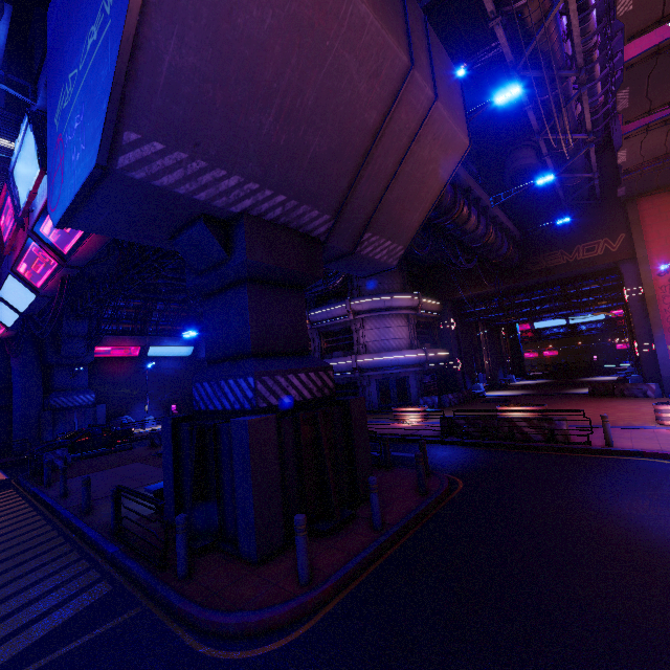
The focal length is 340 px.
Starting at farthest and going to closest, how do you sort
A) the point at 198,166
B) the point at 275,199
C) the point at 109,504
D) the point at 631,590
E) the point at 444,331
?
1. the point at 444,331
2. the point at 109,504
3. the point at 275,199
4. the point at 198,166
5. the point at 631,590

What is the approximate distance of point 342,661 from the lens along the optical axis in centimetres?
427

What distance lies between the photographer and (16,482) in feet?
52.2

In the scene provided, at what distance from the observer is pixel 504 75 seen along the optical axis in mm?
18812

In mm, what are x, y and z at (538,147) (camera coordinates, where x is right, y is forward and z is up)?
(15841, 26062, 14619)

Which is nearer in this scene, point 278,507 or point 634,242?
point 278,507

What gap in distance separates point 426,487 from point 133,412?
105ft

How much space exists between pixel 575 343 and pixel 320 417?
74.3 m

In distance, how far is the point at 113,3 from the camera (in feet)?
17.3

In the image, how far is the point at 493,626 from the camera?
15.0 feet

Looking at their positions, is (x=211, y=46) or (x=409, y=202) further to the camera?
(x=409, y=202)

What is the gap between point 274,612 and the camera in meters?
4.99

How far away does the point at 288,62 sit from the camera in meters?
6.62

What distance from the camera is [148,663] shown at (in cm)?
454

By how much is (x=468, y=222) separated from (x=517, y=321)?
27370mm

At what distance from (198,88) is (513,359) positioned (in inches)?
2148

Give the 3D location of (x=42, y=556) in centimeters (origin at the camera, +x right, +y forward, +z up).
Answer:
(-697, 798, -528)

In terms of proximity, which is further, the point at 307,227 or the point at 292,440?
the point at 307,227

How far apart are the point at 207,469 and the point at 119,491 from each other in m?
2.54

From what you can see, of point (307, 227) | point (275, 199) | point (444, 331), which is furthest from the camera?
point (444, 331)

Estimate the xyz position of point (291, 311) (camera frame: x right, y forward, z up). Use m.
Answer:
(-1.20, 9.23, 0.65)

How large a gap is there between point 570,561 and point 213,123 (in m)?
10.3

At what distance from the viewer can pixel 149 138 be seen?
5996 millimetres
